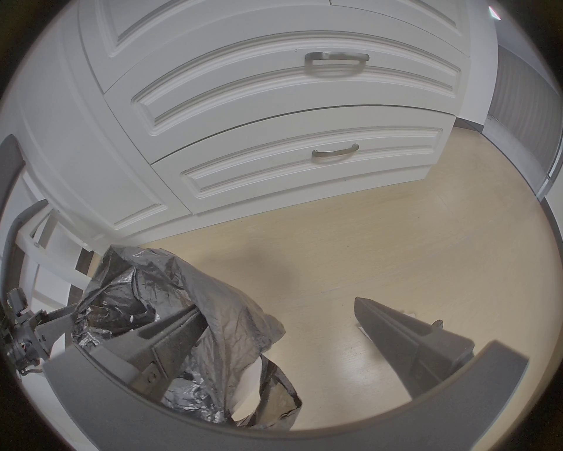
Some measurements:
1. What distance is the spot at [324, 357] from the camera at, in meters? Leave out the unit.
0.235
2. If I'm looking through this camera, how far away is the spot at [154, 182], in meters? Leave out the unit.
0.288
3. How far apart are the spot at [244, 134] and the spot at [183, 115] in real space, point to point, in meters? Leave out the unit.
0.118
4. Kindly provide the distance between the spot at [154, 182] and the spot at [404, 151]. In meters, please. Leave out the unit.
0.644
